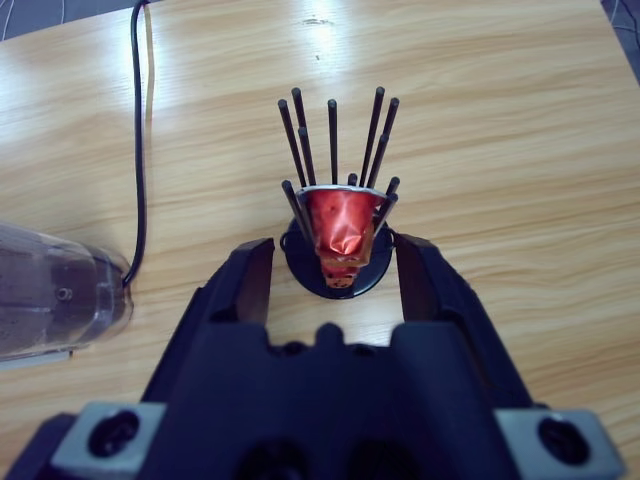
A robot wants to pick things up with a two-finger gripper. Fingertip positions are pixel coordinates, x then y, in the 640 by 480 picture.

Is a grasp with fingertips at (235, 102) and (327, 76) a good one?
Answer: No

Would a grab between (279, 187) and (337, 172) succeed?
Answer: No

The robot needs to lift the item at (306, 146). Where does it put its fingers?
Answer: [[269, 148], [326, 134]]

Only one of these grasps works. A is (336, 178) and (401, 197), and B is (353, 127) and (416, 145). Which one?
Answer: B

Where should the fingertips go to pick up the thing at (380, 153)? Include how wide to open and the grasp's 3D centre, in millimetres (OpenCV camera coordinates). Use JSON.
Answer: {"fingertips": [[356, 137], [408, 149]], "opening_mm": 26, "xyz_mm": [27, -55, 146]}

